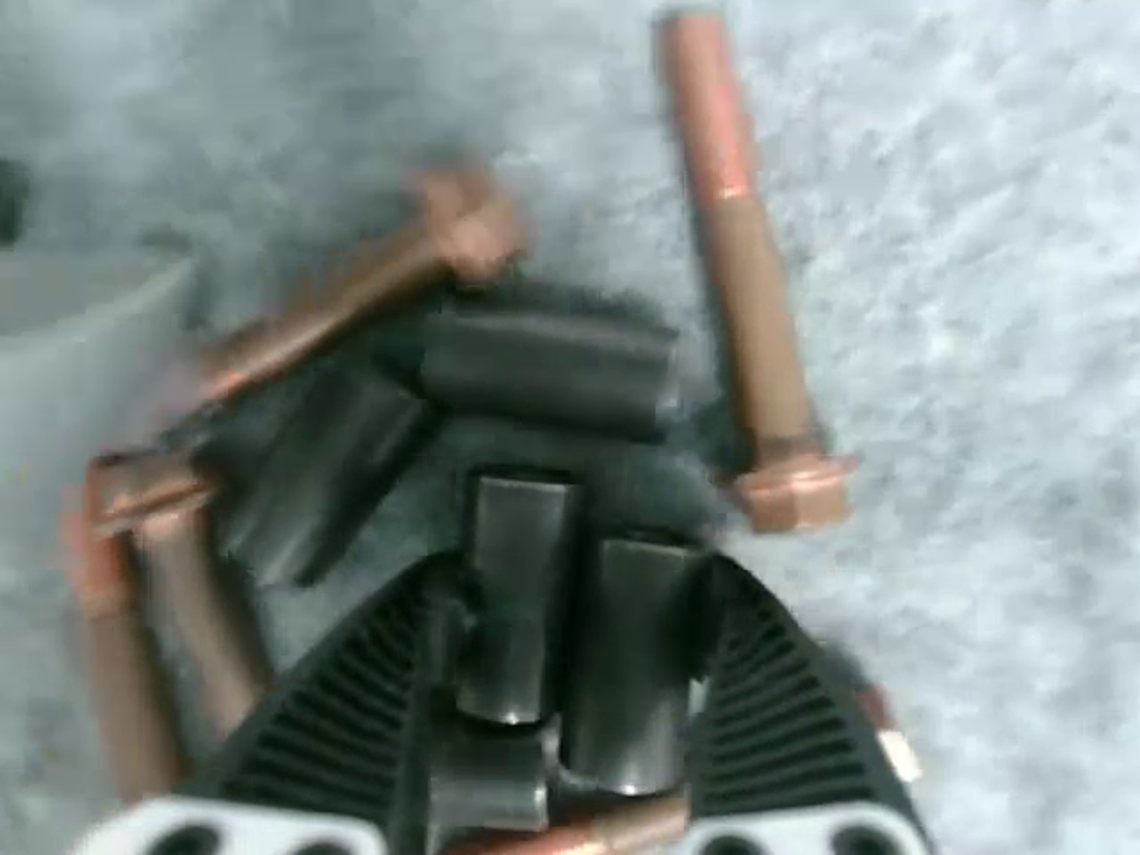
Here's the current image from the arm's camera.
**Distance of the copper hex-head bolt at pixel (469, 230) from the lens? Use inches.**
4.6 in.

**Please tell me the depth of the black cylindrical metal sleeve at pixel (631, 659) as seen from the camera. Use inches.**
4.6 in.

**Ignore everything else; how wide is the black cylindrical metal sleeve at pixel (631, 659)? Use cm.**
1.8 cm.

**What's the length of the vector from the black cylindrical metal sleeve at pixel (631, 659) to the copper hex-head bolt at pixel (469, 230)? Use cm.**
6.7 cm.

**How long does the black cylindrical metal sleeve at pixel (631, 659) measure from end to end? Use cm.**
3.6 cm.

